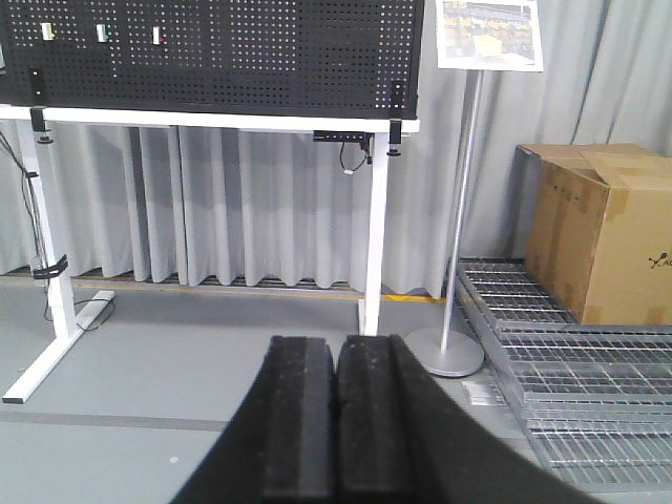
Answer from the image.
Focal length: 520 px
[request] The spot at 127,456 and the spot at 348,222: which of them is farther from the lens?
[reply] the spot at 348,222
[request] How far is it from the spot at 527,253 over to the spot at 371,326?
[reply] ~0.70 m
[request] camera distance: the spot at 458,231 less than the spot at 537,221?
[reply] yes
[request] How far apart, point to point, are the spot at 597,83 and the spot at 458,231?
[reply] ~0.93 m
